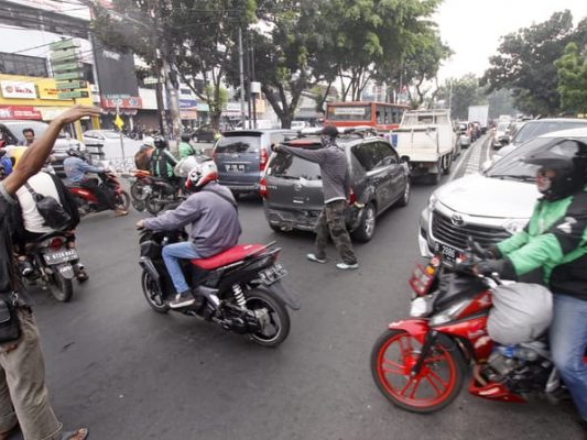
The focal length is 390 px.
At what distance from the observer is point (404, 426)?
2.49 m

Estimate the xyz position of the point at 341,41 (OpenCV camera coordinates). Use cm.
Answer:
(245, -900, 1935)

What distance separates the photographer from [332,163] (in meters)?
4.89

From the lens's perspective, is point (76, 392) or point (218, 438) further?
point (76, 392)

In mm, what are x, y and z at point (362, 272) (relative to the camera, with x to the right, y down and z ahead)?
(910, 682, 5014)

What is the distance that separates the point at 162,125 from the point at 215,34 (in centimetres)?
596

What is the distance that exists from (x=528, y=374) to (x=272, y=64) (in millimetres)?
19479

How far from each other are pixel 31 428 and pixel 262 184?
15.1ft

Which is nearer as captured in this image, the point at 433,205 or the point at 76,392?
the point at 76,392

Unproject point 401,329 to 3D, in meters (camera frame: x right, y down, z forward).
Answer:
(0.70, 0.71, 2.47)

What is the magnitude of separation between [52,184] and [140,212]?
447cm

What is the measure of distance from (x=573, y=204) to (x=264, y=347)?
2572 millimetres

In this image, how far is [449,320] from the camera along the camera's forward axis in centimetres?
232

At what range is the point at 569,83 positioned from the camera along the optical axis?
78.1ft

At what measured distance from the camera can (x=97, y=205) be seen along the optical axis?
8132 millimetres

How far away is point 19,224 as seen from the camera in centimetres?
253

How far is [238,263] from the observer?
3.31 m

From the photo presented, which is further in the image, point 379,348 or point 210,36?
point 210,36

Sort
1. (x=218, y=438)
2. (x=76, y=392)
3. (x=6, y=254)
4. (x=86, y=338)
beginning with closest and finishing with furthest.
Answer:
(x=6, y=254) → (x=218, y=438) → (x=76, y=392) → (x=86, y=338)

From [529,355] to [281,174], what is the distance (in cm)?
455

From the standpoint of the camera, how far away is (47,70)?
102 ft

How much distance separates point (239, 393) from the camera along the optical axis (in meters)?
2.88

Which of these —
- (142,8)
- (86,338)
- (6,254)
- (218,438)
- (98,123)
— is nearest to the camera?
(6,254)
